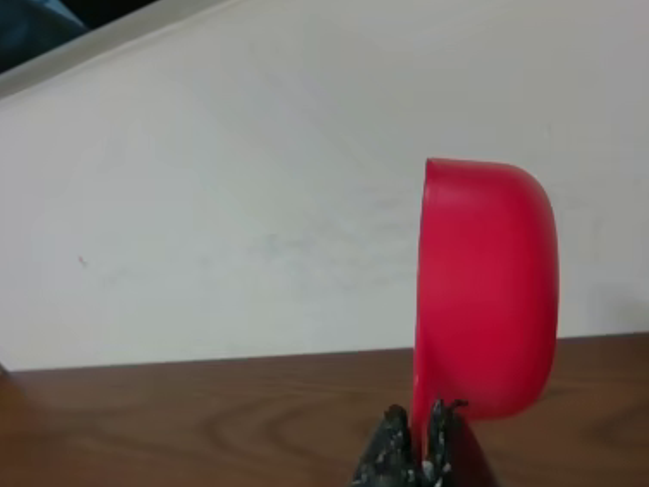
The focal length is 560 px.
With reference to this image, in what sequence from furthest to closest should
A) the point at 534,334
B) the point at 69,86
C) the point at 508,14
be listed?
the point at 69,86 → the point at 508,14 → the point at 534,334

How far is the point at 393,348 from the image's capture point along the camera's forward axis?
587 millimetres

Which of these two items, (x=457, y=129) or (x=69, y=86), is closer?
(x=457, y=129)

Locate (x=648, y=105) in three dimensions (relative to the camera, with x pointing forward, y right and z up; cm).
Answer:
(36.3, 22.5, 9.7)

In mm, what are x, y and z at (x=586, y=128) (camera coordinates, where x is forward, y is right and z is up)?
(389, 192, 85)

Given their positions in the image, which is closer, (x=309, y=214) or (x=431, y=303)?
(x=431, y=303)

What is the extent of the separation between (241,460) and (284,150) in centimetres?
29.5

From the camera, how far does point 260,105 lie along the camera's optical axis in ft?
1.628

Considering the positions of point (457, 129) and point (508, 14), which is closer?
point (508, 14)

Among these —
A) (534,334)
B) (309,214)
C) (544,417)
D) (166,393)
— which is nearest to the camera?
(534,334)

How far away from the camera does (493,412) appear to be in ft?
0.334

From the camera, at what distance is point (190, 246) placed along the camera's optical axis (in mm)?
626

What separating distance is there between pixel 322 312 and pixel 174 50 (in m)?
0.285

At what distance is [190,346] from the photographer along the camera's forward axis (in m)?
0.728

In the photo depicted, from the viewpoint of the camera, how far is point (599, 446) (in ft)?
1.250

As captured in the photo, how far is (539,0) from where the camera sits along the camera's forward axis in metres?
0.361

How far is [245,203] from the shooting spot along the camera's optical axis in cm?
56.3

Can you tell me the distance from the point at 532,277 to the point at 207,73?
1.487 ft

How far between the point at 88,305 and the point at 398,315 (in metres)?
0.430

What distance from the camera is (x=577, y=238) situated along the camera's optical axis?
0.435m

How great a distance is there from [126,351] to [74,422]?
4.12 inches

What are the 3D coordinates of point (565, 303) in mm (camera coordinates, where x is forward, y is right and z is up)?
(472, 216, -54)

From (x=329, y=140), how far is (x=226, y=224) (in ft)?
0.526
